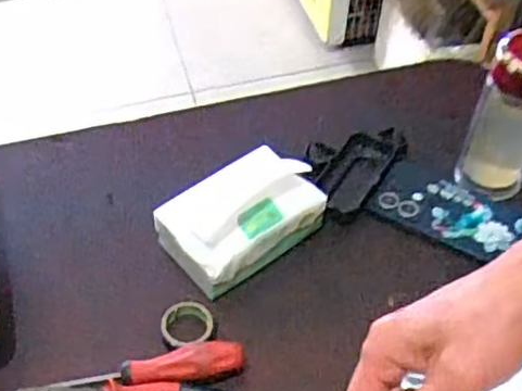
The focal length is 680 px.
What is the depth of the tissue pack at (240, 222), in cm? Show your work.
Opposite edges: (170, 257), (312, 167)
Real span ≈ 16.5 cm
Apparent span = √((312 − 170)² + (257 − 167)²) = 168 px
Distance from the camera = focal length × real span / apparent span = 680 × 16.5 / 168 = 66.8 cm
